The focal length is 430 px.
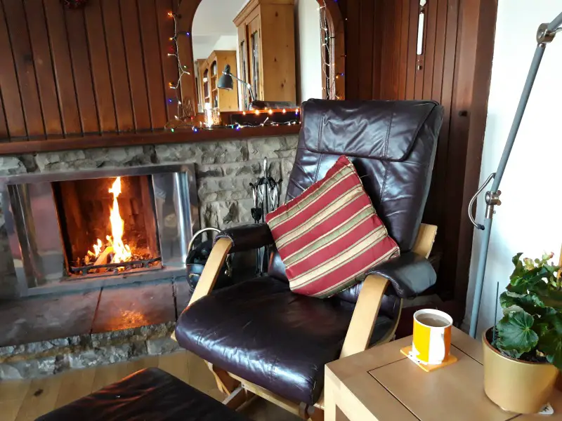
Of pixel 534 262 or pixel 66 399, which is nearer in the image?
pixel 534 262

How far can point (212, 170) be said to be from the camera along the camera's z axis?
2363 millimetres

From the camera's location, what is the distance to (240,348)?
1304 millimetres

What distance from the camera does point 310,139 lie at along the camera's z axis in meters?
1.86

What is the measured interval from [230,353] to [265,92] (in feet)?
5.87

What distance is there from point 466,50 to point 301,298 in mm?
1190

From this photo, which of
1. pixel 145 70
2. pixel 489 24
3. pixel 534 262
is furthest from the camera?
pixel 145 70

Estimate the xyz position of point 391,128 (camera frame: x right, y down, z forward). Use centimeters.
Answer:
(42, -31, 163)

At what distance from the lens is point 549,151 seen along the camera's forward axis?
4.80 feet

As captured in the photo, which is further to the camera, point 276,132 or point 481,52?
point 276,132

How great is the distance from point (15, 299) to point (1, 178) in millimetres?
660

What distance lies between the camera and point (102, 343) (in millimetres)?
1936

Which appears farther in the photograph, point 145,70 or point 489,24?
point 145,70

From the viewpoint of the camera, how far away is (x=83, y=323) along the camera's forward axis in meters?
2.03

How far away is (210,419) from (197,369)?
0.90 m

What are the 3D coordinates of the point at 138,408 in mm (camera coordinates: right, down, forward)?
(-355, 495, 1081)

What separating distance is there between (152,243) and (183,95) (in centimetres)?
90

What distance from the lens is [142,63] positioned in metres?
2.23

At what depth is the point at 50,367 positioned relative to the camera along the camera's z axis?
1.89 meters

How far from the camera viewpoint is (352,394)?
982 mm

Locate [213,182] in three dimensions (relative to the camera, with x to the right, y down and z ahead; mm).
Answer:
(-369, -156, 2383)

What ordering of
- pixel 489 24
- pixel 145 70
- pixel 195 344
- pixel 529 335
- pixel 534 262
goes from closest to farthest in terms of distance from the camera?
pixel 529 335 < pixel 534 262 < pixel 195 344 < pixel 489 24 < pixel 145 70

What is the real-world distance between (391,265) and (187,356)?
115 cm
